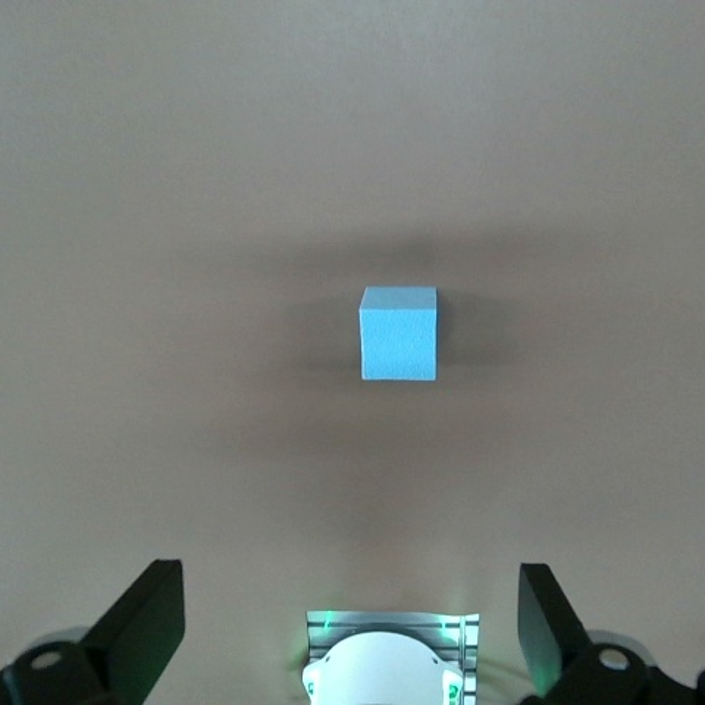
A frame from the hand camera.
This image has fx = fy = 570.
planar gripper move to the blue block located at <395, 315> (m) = right 0.015, then up 0.071
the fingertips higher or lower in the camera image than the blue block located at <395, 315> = lower
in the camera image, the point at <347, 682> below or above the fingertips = below
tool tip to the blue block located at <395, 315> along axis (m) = 0.281
